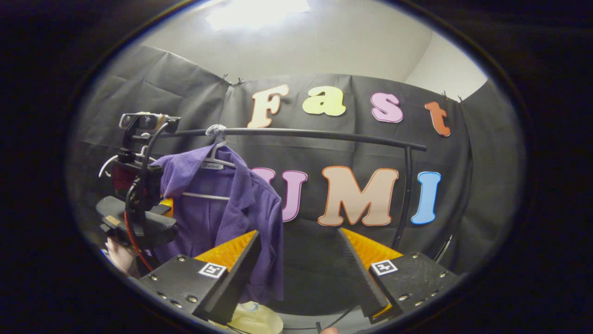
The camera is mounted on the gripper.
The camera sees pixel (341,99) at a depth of 70.2 centimetres.
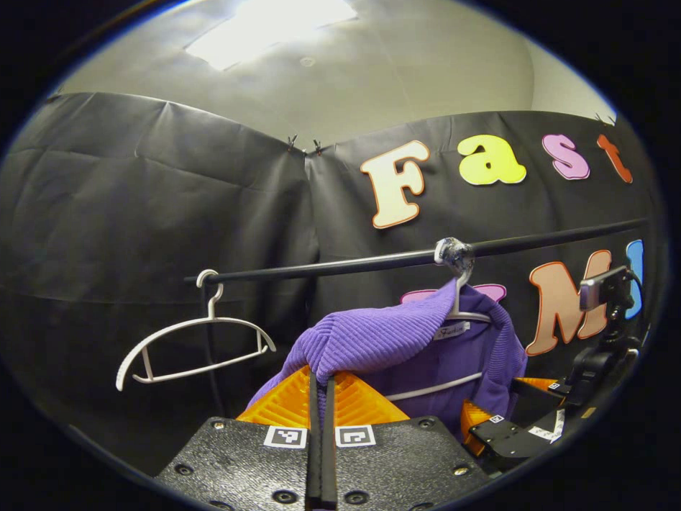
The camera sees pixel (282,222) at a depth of 72.2 centimetres.
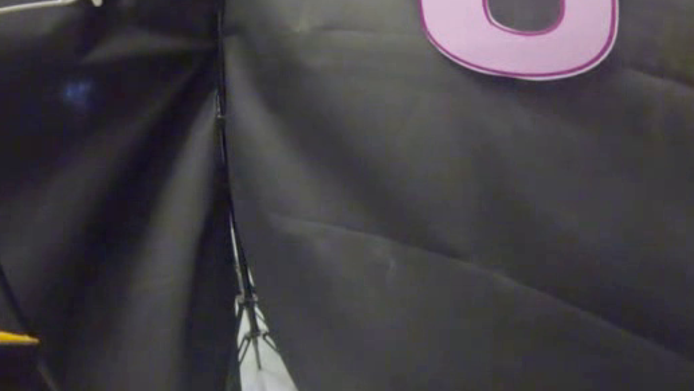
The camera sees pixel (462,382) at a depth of 59.6 centimetres.
